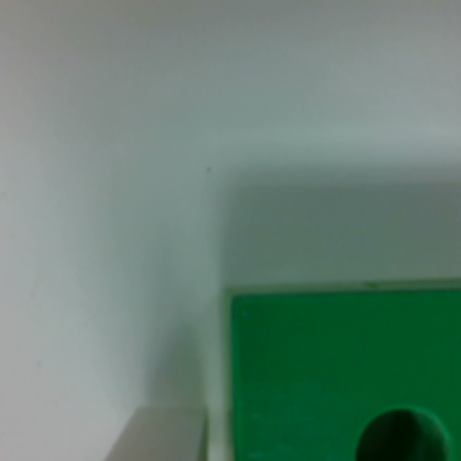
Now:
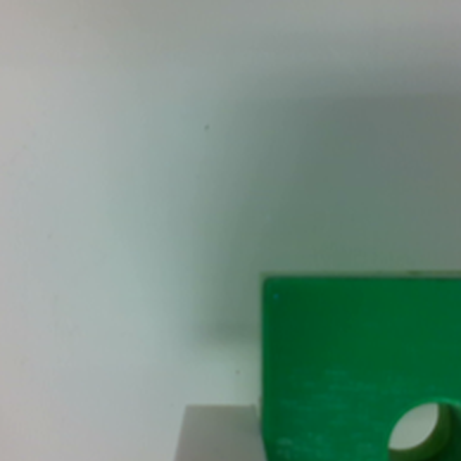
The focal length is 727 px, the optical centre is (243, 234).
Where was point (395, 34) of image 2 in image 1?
[414, 74]
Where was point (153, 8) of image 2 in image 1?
[153, 49]
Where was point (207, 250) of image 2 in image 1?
[214, 309]
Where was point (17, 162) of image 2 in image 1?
[7, 216]
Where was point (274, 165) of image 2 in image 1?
[285, 215]
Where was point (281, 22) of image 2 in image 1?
[291, 63]
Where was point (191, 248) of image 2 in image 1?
[196, 306]
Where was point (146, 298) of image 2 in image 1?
[147, 362]
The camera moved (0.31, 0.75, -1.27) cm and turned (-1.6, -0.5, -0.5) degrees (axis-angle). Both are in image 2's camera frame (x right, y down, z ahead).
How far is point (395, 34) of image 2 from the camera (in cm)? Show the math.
Match in image 1: (414, 74)
Lens distortion: small
Corrected for the turn = (414, 74) rotated by (1.6, 0.5, 0.5) degrees = (423, 54)
Disparity in x = 423 − 395 = 28 px
Pixels from centre = 423 − 243 = 180 px
Depth = (focal length × move right − pixels from centre × move ahead) / disparity = (727 × 0.31 − 180 × (-1.27)) / 28 = (225.37 − (-228.6)) / 28 = 453.97 / 28 = 16.2 cm
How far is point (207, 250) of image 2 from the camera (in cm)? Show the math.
Match in image 1: (214, 309)
Lens distortion: small
Corrected for the turn = (214, 309) rotated by (1.6, 0.5, 0.5) degrees = (220, 288)
Disparity in y = 288 − 250 = 38 px
Pixels from centre = 288 − 234 = 54 px
Depth = (focal length × move down − pixels from centre × move ahead) / disparity = (727 × 0.75 − 54 × (-1.27)) / 38 = (545.25 − (-68.58)) / 38 = 613.83 / 38 = 16.2 cm
